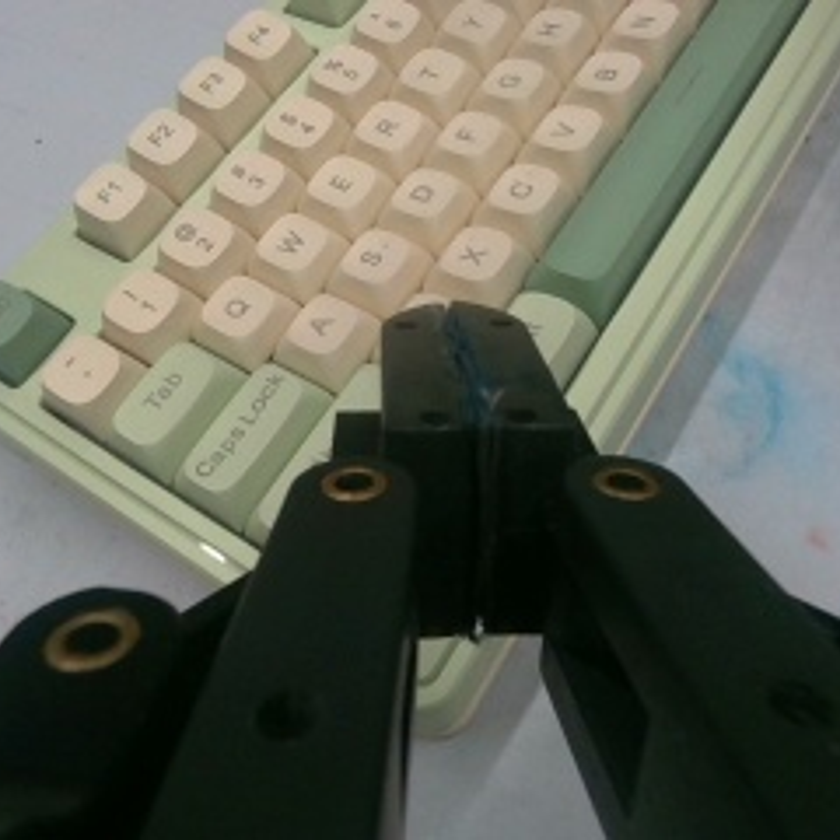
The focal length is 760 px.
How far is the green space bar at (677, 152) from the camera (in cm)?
16.1
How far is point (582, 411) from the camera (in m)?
0.14
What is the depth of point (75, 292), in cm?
17.5
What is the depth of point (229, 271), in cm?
16.6
